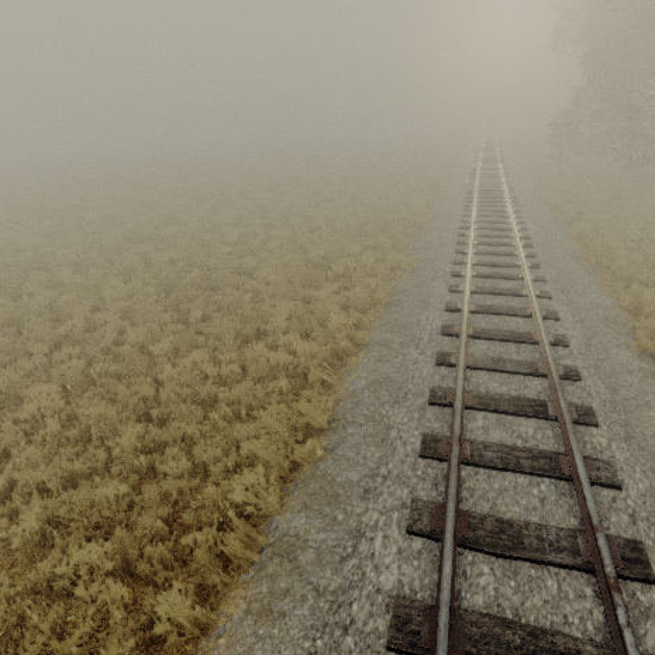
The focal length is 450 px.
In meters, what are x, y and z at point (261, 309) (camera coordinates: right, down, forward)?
(-1.63, -0.52, 11.38)

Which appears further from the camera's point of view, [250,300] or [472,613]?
[250,300]

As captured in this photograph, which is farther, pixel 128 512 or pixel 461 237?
pixel 461 237

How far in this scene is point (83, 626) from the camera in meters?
5.33

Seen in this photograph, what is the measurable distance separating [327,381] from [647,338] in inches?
265

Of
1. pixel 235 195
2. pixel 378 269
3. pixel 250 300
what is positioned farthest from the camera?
pixel 235 195

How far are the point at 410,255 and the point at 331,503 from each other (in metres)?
10.9

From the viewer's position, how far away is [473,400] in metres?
7.34

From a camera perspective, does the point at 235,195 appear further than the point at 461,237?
Yes

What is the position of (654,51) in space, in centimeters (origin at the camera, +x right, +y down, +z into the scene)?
(1777, -1503, 2238)

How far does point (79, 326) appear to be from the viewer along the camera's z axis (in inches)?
448

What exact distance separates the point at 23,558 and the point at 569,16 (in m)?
33.6

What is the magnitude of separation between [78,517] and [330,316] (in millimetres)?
6290

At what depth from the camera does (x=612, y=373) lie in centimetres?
813

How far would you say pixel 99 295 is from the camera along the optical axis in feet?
44.7

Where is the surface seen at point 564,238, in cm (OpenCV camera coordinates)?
(887, -337, 1623)

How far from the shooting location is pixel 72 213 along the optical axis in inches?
936

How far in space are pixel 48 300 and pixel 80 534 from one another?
911cm

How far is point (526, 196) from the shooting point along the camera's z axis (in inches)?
904

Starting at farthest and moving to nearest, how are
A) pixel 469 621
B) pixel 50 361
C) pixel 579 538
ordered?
1. pixel 50 361
2. pixel 579 538
3. pixel 469 621

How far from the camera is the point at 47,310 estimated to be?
12718mm

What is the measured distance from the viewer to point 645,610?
4418 mm

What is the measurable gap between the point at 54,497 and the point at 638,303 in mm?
12760
